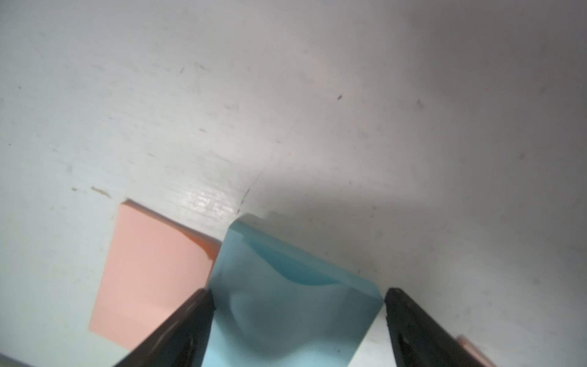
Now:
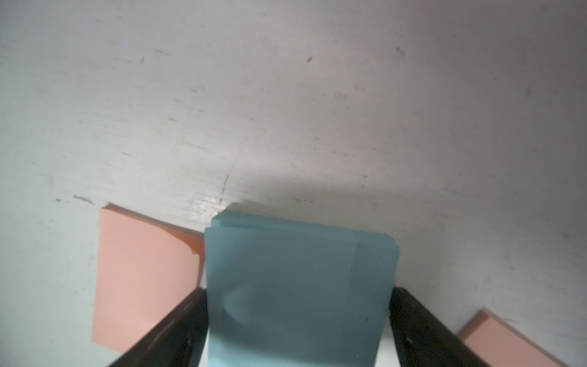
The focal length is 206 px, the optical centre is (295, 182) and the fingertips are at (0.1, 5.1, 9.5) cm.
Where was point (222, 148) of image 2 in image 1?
[247, 163]
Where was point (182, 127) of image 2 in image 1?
[212, 138]
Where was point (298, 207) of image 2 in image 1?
[310, 227]
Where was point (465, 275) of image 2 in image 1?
[449, 304]
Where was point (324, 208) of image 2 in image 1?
[333, 228]
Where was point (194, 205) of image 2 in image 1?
[212, 212]
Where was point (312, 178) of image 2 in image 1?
[327, 202]
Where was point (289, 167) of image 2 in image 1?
[307, 189]
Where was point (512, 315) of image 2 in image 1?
[485, 344]
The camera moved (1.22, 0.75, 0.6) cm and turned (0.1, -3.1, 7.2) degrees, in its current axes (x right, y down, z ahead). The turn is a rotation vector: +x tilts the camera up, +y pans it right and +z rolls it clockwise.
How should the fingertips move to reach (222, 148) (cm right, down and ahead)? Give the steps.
Match in image 1: (247, 163)
Lens distortion: small
Corrected for the turn = (247, 163) rotated by (-0.1, 3.1, -7.2) degrees = (257, 169)
Shift in x = 257 − 222 = 35 px
Pixels from centre = 257 − 295 = -38 px
Depth = (focal length × move right − pixels from centre × move ahead) / shift = (206 × 1.22 − (-38) × 0.6) / 35 = (251.32 − (-22.8)) / 35 = 274.12 / 35 = 7.8 cm
Right of the camera = (x − centre x) × depth / focal length = (222 − 295) × 7.8 / 206 = -2.8 cm
Down from the camera = (y − centre y) × depth / focal length = (148 − 182) × 7.8 / 206 = -1.3 cm
Offset = (right, down, depth) − fingertips = (-2.8, -1.3, 7.8) − (0.1, 5.1, 9.5) = (-2.9, -6.4, -1.7) cm
If I closed now, would that point be between the fingertips? no
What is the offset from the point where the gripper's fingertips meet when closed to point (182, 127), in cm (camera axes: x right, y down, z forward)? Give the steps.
Match in image 1: (212, 138)
Lens distortion: small
Corrected for the turn = (212, 138) rotated by (-0.1, 3.1, -7.2) degrees = (220, 149)
Shift in x = 220 − 182 = 38 px
Pixels from centre = 220 − 295 = -75 px
Depth = (focal length × move right − pixels from centre × move ahead) / shift = (206 × 1.22 − (-75) × 0.6) / 38 = (251.32 − (-45)) / 38 = 296.32 / 38 = 7.8 cm
Right of the camera ≈ -4.3 cm
Down from the camera ≈ -1.9 cm
Offset = (right, down, depth) − fingertips = (-4.3, -1.9, 7.8) − (0.1, 5.1, 9.5) = (-4.4, -7.0, -1.7) cm
If I closed now, would that point be between the fingertips? no
